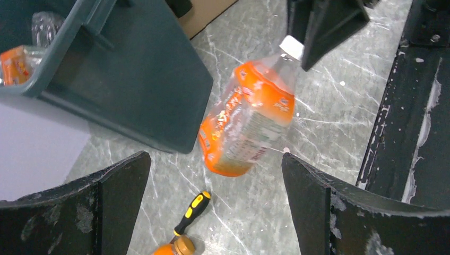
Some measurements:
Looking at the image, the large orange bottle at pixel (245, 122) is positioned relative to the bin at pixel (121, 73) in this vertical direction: down.
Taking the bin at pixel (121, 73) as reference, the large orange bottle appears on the right side in the photo.
